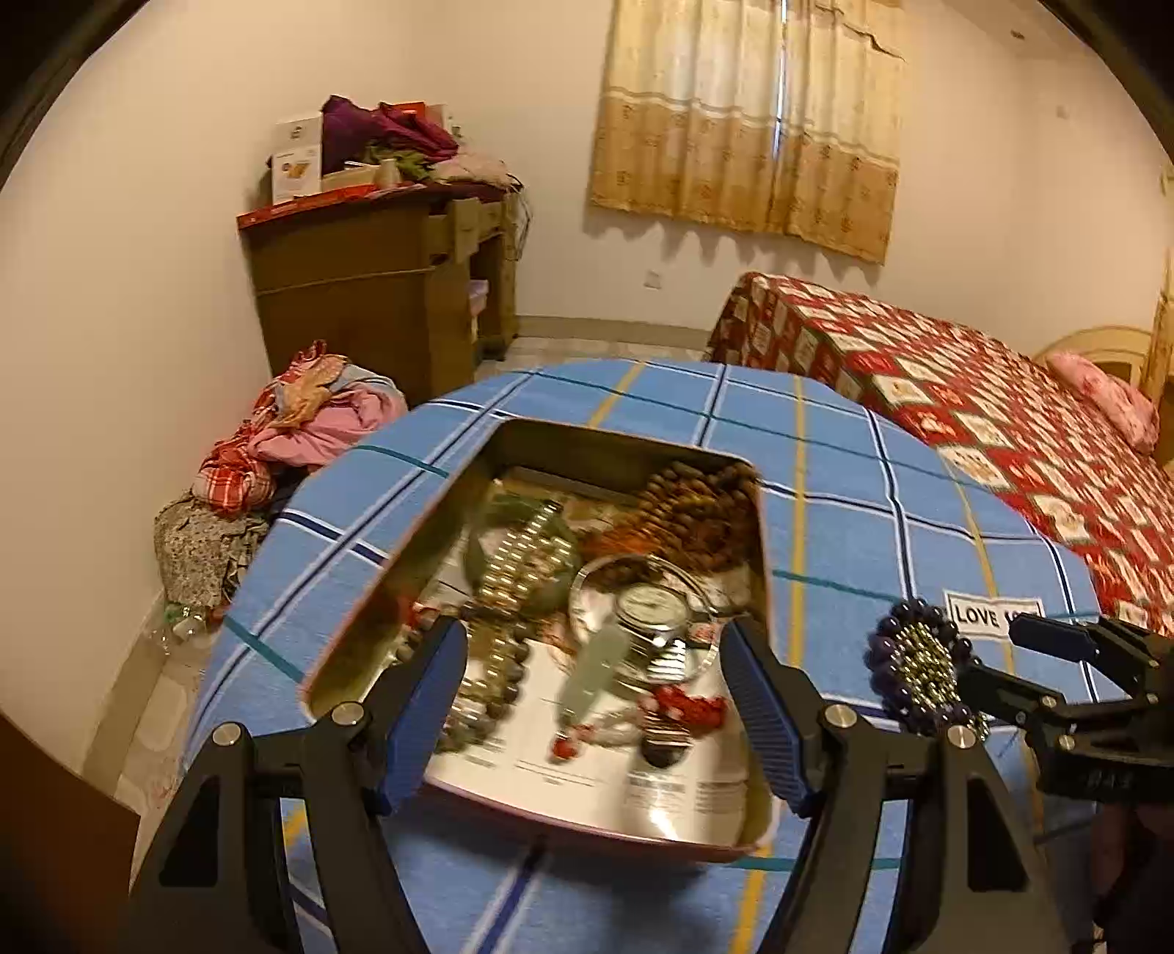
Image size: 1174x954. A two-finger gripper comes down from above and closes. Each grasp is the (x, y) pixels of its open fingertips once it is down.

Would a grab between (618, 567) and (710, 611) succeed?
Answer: No

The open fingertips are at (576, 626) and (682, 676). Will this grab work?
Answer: Yes

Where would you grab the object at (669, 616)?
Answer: [[573, 623], [686, 676]]

